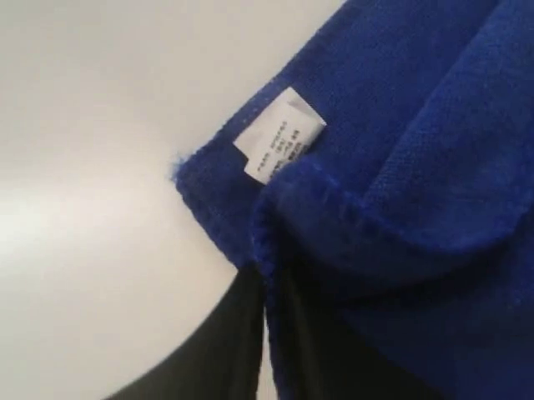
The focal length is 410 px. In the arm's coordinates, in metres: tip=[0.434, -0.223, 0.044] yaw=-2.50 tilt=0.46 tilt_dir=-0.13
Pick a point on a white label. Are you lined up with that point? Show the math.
White label: pixel (280, 137)
Where the gripper would land: (289, 274)
Error right in the picture ≈ -0.001 m
Error up in the picture ≈ 0.046 m
Picture right, in the arm's axes = (cos(yaw), sin(yaw)) = (cos(-2.50), sin(-2.50)) = (-0.801, -0.598)
Picture up, in the arm's axes = (-sin(yaw), cos(yaw)) = (0.598, -0.801)
Move = error right · picture right + error up · picture up = -0.001 · (-0.801, -0.598) + 0.046 · (0.598, -0.801) = (0.028, -0.036) m
New position = tip + move = (0.434, -0.223) + (0.028, -0.036) = (0.462, -0.259) m
Distance to move = √(0.028² + (-0.036)²) = 0.046 m
Lined up (within 0.02 m)? 0.046 ≥ 0.02, so no
